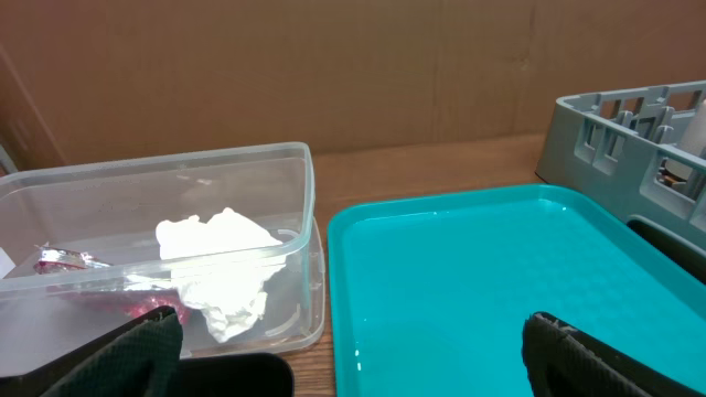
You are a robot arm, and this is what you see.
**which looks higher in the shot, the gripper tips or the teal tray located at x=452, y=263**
the teal tray located at x=452, y=263

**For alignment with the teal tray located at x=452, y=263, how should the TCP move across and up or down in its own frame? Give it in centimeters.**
right: 10; down: 14

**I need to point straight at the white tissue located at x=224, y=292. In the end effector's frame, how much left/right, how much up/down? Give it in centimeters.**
left: 10; down: 12

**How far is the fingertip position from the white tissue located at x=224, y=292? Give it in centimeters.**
22

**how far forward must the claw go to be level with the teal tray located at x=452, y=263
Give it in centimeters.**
22

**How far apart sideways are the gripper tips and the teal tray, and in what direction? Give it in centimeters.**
right: 10

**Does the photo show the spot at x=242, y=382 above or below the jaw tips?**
below

